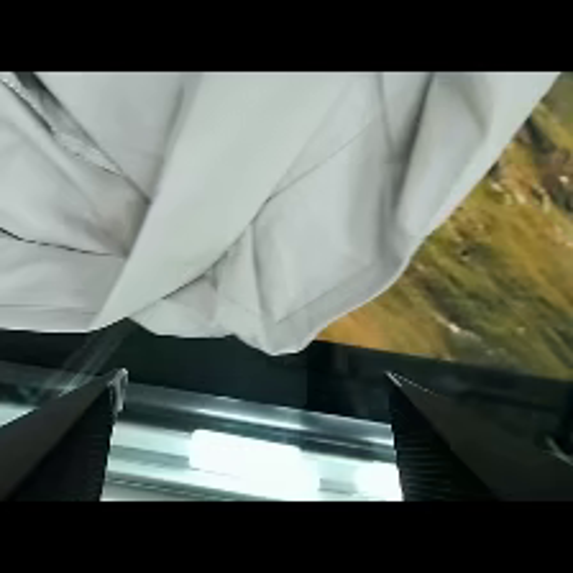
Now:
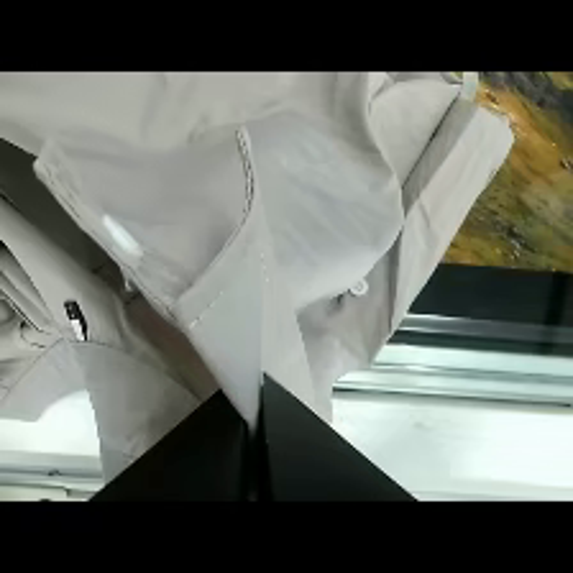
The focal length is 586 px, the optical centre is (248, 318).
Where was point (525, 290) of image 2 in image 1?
[532, 400]
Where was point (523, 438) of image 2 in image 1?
out of view
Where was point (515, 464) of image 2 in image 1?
out of view
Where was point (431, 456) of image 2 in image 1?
out of view
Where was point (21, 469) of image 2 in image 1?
out of view
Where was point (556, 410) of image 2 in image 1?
out of view
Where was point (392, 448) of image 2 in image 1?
out of view
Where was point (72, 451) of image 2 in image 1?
out of view
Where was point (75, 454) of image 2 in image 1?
out of view
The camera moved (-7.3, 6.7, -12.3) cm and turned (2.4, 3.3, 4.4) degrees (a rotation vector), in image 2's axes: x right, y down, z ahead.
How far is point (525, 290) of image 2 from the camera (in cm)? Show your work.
Same point in image 1: (532, 400)
Lens distortion: small
Corrected for the turn = (532, 400) rotated by (-2.4, -3.3, -4.4) degrees = (499, 402)
Parallax in y = 402 - 290 = 112 px
Pixels from centre = 402 - 318 = 84 px
Depth = (focal length · move down - pixels from centre · move ahead) / parallax = (586 · 6.7 - 84 · (-12.3)) / 112 = (3926.2 - (-1033.2)) / 112 = 4959.4 / 112 = 44.3 cm
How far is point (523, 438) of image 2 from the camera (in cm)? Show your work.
Same point in image 1: out of view, so can't triangulate
Depth by eye ≈ 47.1 cm
